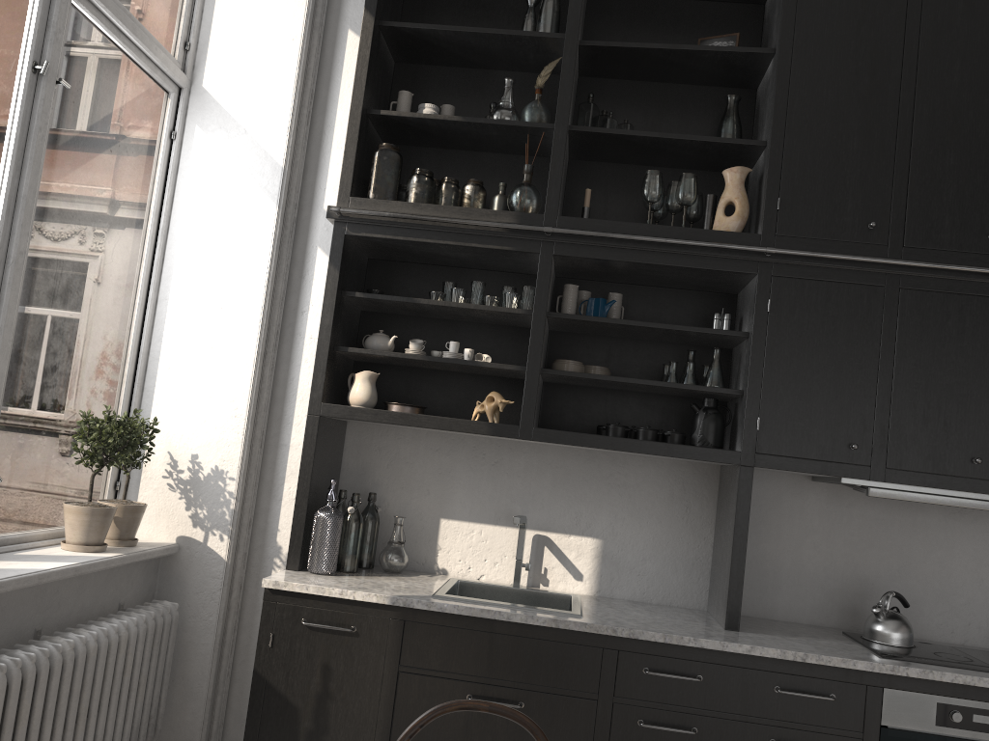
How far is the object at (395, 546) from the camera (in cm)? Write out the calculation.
Opposite edges: (395, 516), (395, 573)
Real size ≈ 23.0 cm
Apparent size = 573 - 516 = 57 px
Focal length ≈ 860 px
Distance = focal length · real size / apparent size = 860 · 23.0 / 57 = 347.0 cm
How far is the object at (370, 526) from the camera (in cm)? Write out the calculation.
Opposite edges: (373, 492), (366, 569)
Real size ≈ 31.4 cm
Apparent size = √((373 - 366)² + (569 - 492)²) = 77 px
Distance = focal length · real size / apparent size = 860 · 31.4 / 77 = 350.7 cm
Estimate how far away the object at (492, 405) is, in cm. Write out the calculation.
Opposite edges: (496, 391), (473, 421)
Real size ≈ 14.4 cm
Apparent size = √((496 - 473)² + (421 - 391)²) = 38 px
Distance = focal length · real size / apparent size = 860 · 14.4 / 38 = 325.9 cm
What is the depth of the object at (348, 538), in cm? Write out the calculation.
Opposite edges: (356, 492), (346, 573)
Real size ≈ 31.5 cm
Apparent size = √((356 - 346)² + (573 - 492)²) = 82 px
Distance = focal length · real size / apparent size = 860 · 31.5 / 82 = 330.4 cm
